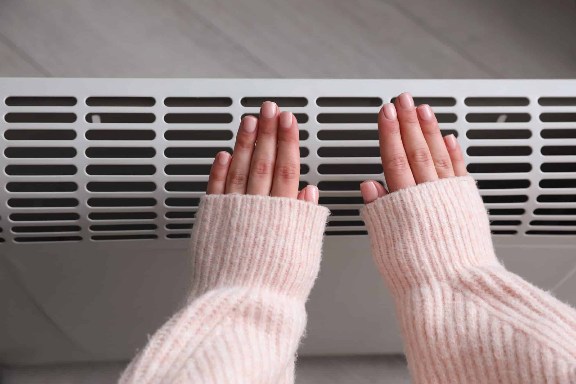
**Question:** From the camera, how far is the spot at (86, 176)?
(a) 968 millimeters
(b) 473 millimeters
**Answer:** (b)

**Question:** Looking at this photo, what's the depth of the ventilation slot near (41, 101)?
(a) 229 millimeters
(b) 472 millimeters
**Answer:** (b)

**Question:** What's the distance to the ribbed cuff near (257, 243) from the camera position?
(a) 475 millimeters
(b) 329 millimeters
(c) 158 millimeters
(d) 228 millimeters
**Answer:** (a)

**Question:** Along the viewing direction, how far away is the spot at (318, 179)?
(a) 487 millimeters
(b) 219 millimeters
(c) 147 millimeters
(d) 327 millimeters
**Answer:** (a)

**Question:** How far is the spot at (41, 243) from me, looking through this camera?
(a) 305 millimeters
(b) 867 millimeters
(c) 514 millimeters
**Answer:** (c)

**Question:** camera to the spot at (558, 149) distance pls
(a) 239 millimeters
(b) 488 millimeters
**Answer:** (b)

